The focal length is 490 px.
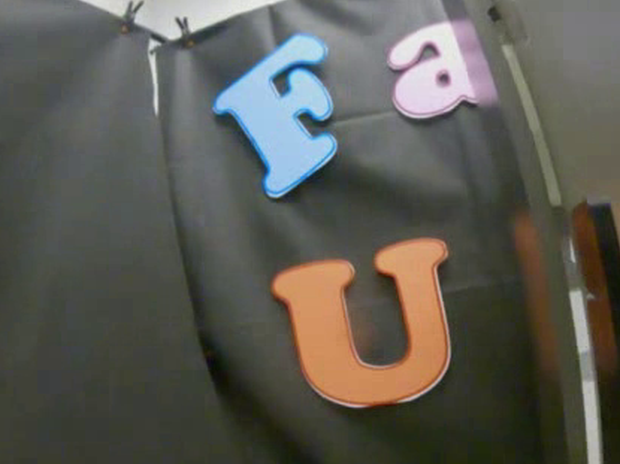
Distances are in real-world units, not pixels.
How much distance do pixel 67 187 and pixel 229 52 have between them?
480 millimetres

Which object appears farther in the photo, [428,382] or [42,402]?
[428,382]

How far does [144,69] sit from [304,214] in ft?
1.637

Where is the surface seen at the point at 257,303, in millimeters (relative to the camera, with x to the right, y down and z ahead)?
(-99, 150, 880)

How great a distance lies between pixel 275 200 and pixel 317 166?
10.8 centimetres

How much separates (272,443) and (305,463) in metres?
0.077

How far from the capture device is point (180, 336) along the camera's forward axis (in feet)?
2.716

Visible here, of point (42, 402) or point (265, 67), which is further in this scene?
point (265, 67)

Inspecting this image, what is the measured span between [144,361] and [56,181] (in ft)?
1.190

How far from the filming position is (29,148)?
25.67 inches

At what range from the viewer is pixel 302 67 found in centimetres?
90.1

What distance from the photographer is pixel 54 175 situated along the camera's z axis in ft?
2.247

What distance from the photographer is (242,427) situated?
2.783ft

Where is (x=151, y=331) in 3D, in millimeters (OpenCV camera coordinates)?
(-275, 186, 771)

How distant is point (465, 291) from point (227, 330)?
447 millimetres

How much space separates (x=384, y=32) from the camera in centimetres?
86.9

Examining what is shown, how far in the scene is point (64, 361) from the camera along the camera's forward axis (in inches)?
23.92

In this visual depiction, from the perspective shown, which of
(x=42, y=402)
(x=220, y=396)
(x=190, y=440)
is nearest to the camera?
(x=42, y=402)

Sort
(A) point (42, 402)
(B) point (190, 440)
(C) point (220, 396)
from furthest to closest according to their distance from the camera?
1. (C) point (220, 396)
2. (B) point (190, 440)
3. (A) point (42, 402)

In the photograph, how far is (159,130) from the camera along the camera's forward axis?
928mm

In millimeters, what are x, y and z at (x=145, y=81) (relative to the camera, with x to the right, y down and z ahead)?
(-348, -364, 921)

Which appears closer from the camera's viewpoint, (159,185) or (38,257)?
(38,257)

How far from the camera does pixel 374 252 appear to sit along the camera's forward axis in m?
0.837
